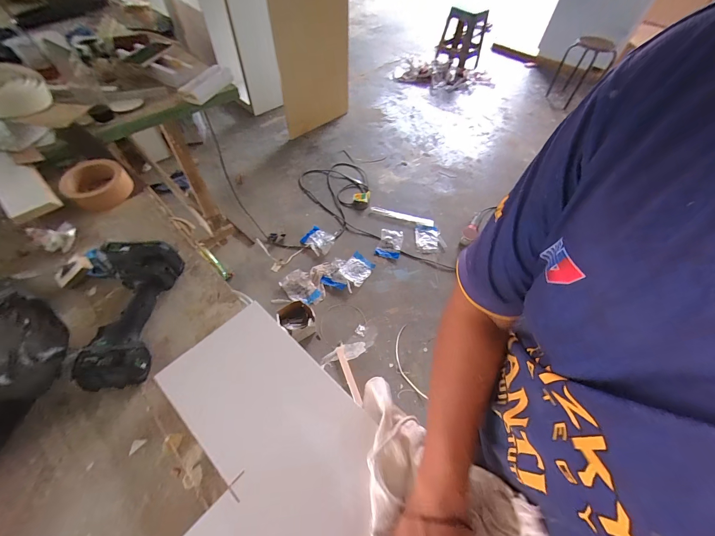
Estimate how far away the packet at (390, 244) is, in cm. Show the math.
Edge pixels: (392, 230), (386, 259)
True size ≈ 16.5 cm
Size in pixels = √((392 - 386)² + (259 - 230)²) = 30 px
Focal length ≈ 300 px
Depth = focal length · true size / size in pixels = 300 · 16.5 / 30 = 165.0 cm
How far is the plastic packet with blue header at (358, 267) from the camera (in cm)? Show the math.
Edge pixels: (345, 260), (367, 279)
True size ≈ 14.9 cm
Size in pixels = √((367 - 345)² + (279 - 260)²) = 29 px
Depth = focal length · true size / size in pixels = 300 · 14.9 / 29 = 154.1 cm
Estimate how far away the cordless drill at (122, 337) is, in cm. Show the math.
Edge pixels: (141, 241), (115, 389)
True size ≈ 24.5 cm
Size in pixels = √((141 - 115)² + (389 - 241)²) = 150 px
Depth = focal length · true size / size in pixels = 300 · 24.5 / 150 = 49.0 cm
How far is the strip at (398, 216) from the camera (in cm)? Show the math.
Edge pixels: (369, 209), (434, 224)
True size ≈ 39.8 cm
Size in pixels = √((434 - 369)² + (224 - 209)²) = 67 px
Depth = focal length · true size / size in pixels = 300 · 39.8 / 67 = 178.2 cm
